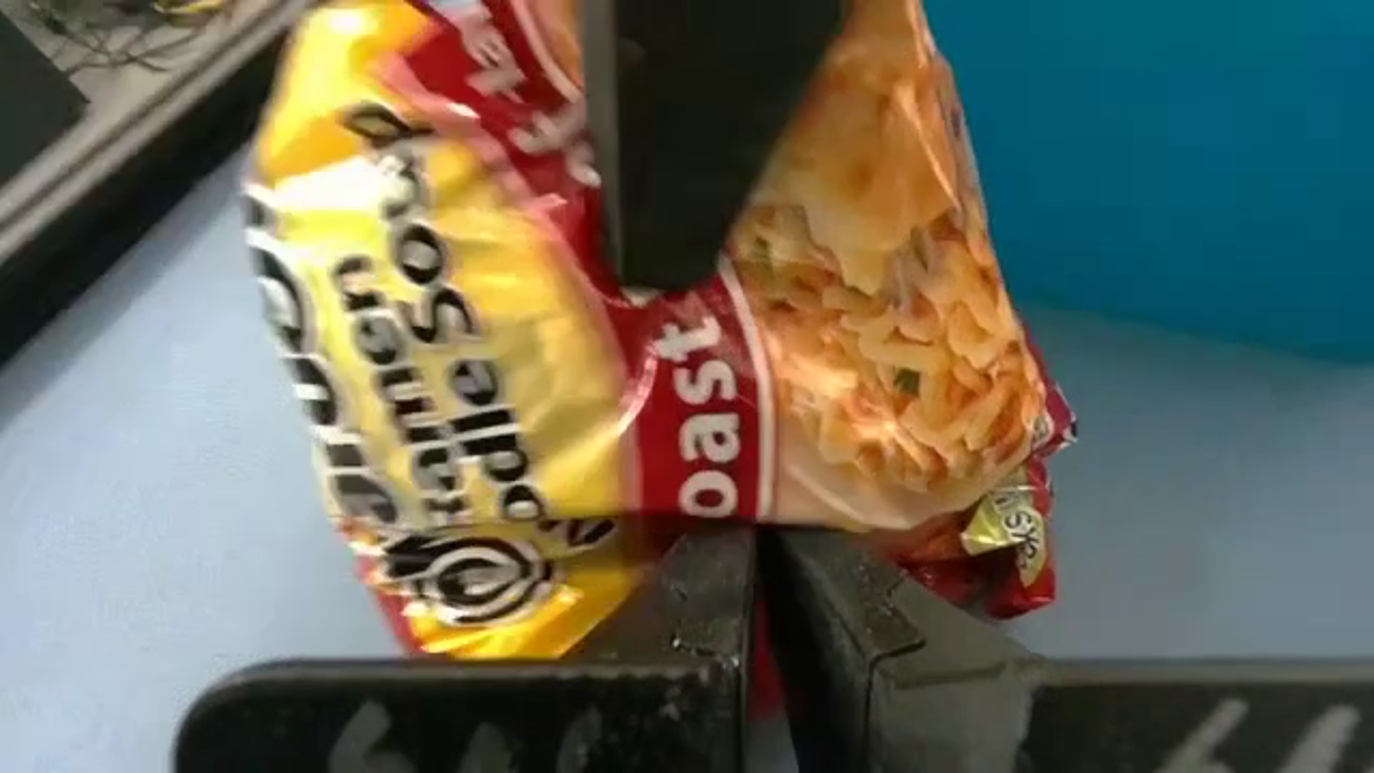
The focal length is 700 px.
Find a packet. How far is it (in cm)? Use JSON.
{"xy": [642, 368], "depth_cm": 8.1}
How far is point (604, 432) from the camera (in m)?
0.082
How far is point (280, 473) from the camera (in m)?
0.139
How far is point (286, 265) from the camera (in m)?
0.078
